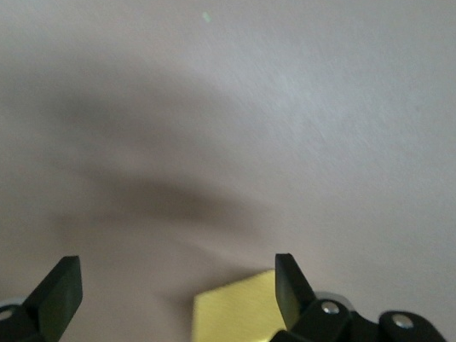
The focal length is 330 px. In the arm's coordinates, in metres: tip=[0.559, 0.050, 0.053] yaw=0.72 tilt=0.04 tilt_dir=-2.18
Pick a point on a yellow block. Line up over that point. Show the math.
Yellow block: at (239, 311)
Spot straight below the gripper: (186, 217)
Error right in the image: about 0.032 m
Error up in the image: about -0.048 m
Image right, in the arm's axes = (cos(yaw), sin(yaw)) = (cos(0.72), sin(0.72)) = (0.752, 0.659)
Image up, in the arm's axes = (-sin(yaw), cos(yaw)) = (-0.659, 0.752)
Move = error right * image right + error up * image up = 0.032 * (0.752, 0.659) + (-0.048) * (-0.659, 0.752) = (0.056, -0.015) m
Target = tip + move = (0.559, 0.050) + (0.056, -0.015) = (0.615, 0.035) m
Length of the move = sqrt(0.056^2 + (-0.015)^2) = 0.058 m
Lined up before the move (within 0.02 m)? 0.058 >= 0.02, so no
